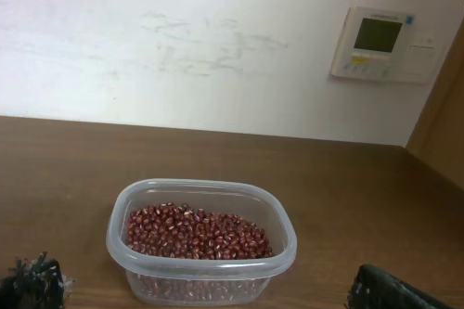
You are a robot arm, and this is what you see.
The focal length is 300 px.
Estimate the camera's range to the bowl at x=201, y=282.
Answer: 24.3 cm
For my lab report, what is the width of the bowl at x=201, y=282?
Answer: 15.5 cm
